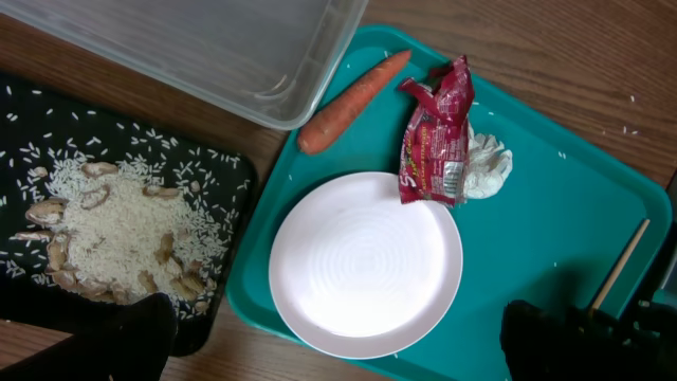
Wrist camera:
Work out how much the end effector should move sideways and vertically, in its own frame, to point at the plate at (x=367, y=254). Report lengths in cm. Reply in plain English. The sideways and vertical offset from the gripper's axis to the plate at (x=367, y=254) is 2.8 centimeters to the right and 13.1 centimeters down.
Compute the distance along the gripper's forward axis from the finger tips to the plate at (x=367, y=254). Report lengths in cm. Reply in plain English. 20.4 centimeters in the pointing direction.
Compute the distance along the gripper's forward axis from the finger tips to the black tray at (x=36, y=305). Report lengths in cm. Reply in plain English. 15.0 centimeters in the pointing direction.
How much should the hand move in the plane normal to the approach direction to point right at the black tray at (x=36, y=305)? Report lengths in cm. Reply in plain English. Shift 26.3 centimeters to the left and 14.6 centimeters down.
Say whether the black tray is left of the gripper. Yes
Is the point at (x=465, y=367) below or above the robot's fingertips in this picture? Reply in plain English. The point at (x=465, y=367) appears below the robot's fingertips in the picture.
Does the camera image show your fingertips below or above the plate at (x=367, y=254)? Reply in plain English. The fingertips appear below the plate at (x=367, y=254) in the camera image.
